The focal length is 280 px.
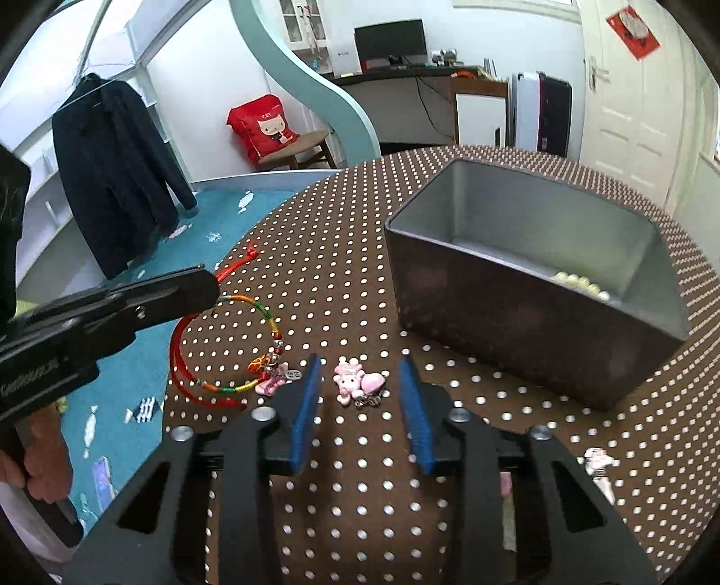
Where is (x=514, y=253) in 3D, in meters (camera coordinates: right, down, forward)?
(0.113, -0.029, 0.179)

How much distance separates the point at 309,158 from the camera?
1.61m

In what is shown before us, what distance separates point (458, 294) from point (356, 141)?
0.71 metres

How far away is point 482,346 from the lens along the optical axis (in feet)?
0.42

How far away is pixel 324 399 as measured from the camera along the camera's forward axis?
0.14m

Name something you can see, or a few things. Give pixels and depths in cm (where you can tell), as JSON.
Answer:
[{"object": "red cord bracelet", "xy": [234, 347]}, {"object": "dotted table", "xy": [342, 270], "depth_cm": 20.6}, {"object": "pink charm", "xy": [358, 380], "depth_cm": 13.9}]

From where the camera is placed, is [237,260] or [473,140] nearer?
[237,260]

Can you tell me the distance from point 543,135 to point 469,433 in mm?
1707

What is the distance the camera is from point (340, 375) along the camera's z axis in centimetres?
14.5

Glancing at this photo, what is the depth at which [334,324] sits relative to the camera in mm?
173

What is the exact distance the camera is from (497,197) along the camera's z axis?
0.519 ft

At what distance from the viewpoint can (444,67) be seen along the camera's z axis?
3.619 feet

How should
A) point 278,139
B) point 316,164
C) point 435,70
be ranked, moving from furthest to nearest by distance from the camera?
point 316,164 > point 278,139 > point 435,70

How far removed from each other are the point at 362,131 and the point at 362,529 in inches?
30.58

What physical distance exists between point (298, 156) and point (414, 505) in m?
1.77

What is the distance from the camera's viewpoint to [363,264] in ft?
0.68

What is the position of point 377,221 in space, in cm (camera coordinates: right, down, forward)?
(1.6, -6.4, 24.4)

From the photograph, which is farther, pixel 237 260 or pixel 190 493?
pixel 237 260
